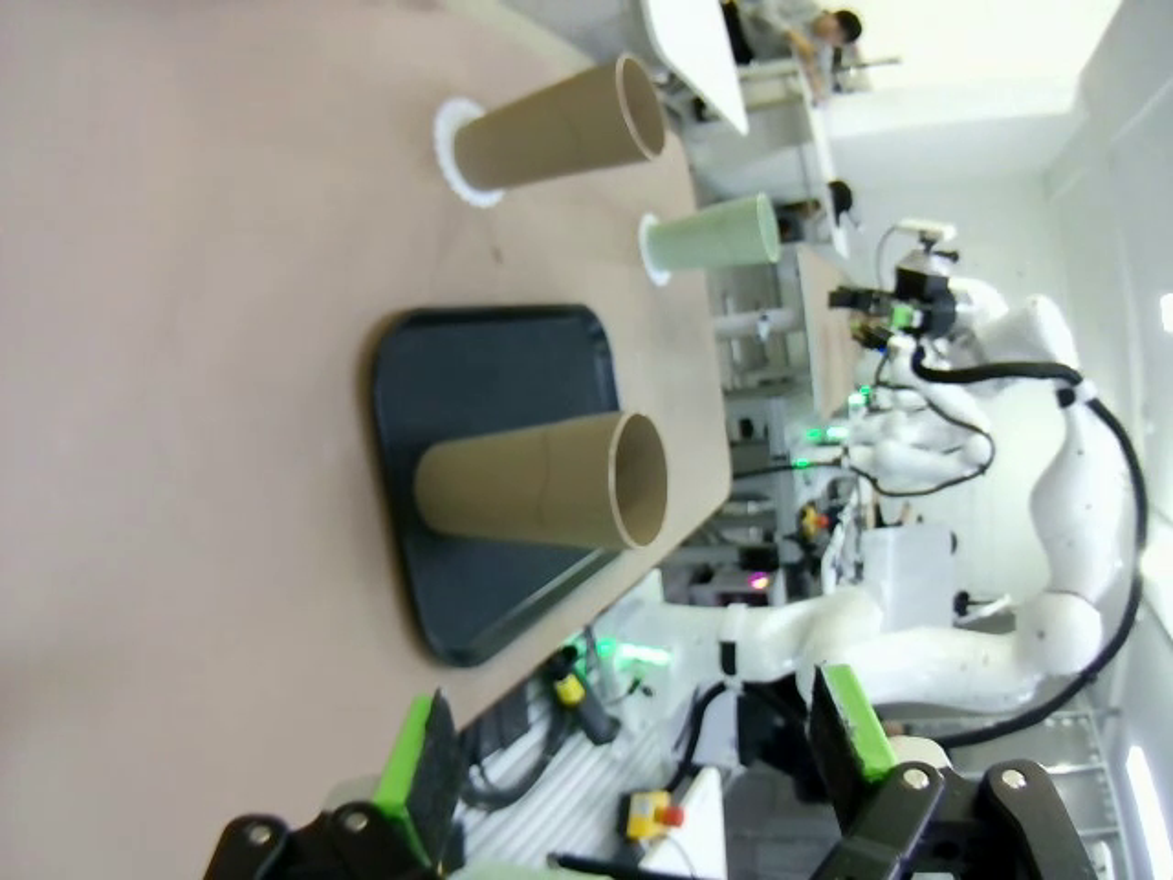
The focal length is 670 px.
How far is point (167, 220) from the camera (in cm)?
28.9
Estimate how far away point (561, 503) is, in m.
0.380
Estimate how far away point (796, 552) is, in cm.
227.5
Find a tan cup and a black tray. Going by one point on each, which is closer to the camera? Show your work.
Tan cup: at (580, 481), depth ≈ 37.2 cm
Black tray: at (459, 371), depth ≈ 50.0 cm
Comparison: 37.2 < 50.0
Closer: tan cup
